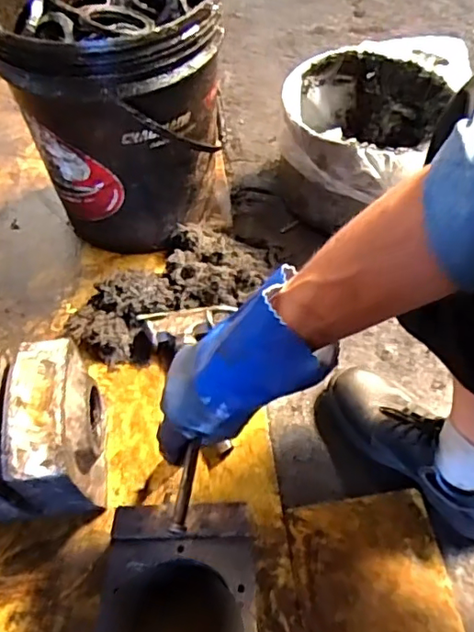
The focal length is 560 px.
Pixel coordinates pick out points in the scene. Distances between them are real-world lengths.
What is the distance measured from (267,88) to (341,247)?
3.216 feet

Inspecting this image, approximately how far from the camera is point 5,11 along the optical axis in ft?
2.591

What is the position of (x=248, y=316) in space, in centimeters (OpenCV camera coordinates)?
(1.0, 0.1, 46.1)

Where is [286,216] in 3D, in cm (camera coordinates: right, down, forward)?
(8.9, -18.1, 100.9)

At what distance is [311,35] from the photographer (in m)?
1.425

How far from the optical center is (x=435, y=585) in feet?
2.189

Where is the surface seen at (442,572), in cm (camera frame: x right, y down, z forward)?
(25.0, 31.3, 67.4)

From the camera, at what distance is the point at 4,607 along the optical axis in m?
0.662

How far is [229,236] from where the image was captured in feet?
3.092

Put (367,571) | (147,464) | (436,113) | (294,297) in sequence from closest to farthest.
(294,297) < (367,571) < (147,464) < (436,113)

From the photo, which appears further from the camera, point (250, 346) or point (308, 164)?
point (308, 164)

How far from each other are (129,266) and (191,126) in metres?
0.264

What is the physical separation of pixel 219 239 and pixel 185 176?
120 mm

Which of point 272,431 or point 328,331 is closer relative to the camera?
point 328,331

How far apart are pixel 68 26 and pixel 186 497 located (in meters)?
0.599

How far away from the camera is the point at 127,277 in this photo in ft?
2.841

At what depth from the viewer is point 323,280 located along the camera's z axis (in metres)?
0.429

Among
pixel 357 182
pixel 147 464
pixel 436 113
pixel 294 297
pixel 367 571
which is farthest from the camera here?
pixel 436 113

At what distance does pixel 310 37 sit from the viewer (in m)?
1.423

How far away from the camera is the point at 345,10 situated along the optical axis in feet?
4.988

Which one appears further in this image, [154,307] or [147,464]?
[154,307]

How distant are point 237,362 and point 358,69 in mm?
754

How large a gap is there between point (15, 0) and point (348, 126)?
0.605 meters
